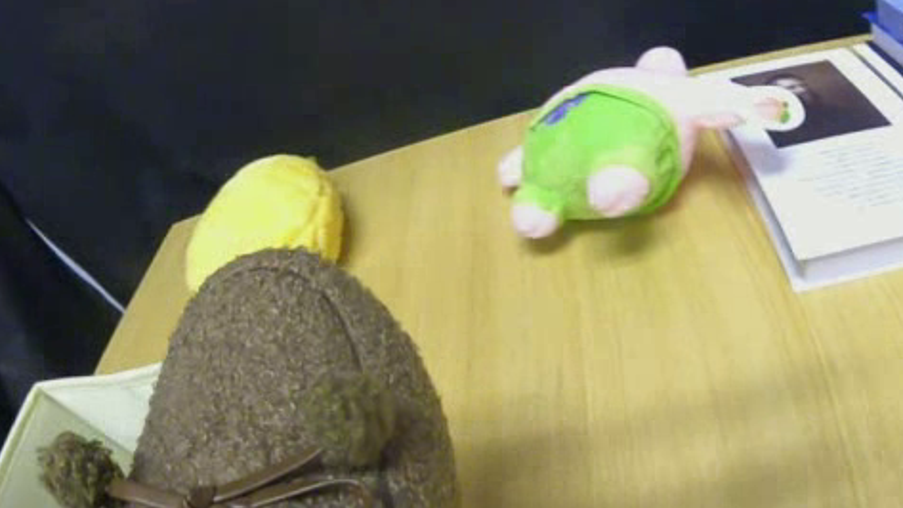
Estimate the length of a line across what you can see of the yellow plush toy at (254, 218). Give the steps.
Actual size ≈ 13.7 cm
Endpoints: (193, 232), (341, 200)
Apparent size = √((341 − 193)² + (232 − 200)²) = 151 px
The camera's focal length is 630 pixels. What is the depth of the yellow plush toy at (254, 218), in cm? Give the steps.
Distance from the camera = focal length × actual size / apparent size = 630 × 13.7 / 151 = 57.2 cm
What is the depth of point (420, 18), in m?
0.65
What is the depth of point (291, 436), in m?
0.14
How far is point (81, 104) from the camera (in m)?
0.78
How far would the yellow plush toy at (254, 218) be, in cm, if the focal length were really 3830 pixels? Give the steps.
Distance from the camera = focal length × actual size / apparent size = 3830 × 13.7 / 151 = 347.5 cm
